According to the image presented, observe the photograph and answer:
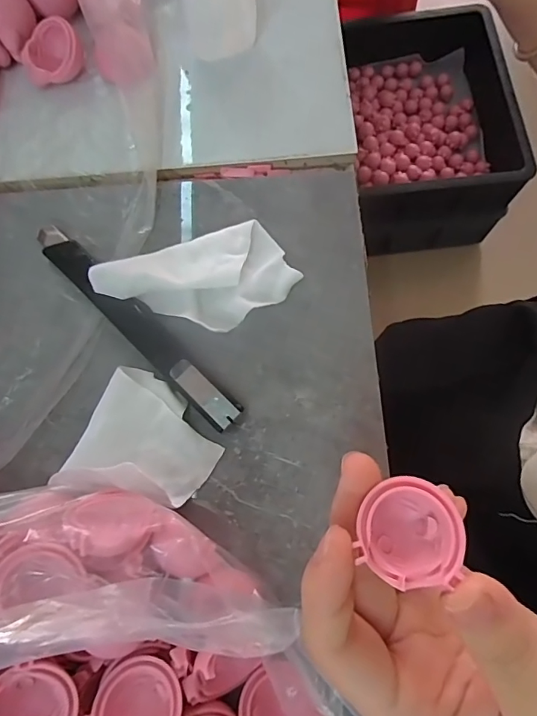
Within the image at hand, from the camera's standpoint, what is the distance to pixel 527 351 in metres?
0.376

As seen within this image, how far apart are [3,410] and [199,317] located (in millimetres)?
97

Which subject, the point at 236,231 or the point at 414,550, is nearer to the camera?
the point at 414,550

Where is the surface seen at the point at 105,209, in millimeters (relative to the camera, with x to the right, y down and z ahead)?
(-82, -75, 233)

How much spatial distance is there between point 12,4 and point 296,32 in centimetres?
14.8

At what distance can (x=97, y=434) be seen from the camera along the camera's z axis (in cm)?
19.6

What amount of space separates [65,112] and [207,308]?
0.457 feet

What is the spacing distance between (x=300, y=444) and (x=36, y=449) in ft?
0.382

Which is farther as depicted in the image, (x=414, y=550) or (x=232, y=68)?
(x=232, y=68)

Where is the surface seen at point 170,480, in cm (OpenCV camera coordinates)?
(-4.1, 5.2, 19.6)

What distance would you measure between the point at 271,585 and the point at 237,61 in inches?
10.28

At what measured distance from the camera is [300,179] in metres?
0.234

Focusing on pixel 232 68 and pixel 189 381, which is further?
pixel 232 68

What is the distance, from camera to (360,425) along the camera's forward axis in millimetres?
203

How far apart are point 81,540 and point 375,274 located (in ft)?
3.183

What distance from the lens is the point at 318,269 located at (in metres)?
0.221

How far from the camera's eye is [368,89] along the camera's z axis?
0.992m

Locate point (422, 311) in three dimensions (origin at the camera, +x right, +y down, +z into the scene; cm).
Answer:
(33.5, -10.1, 100.7)

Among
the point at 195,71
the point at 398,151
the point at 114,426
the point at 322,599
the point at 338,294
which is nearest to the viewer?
the point at 322,599

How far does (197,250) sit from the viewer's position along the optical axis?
0.709 ft

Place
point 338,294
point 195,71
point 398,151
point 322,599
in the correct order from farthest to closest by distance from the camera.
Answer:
1. point 398,151
2. point 195,71
3. point 338,294
4. point 322,599

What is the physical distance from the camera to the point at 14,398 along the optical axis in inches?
8.27

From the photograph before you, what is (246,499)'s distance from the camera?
196 mm
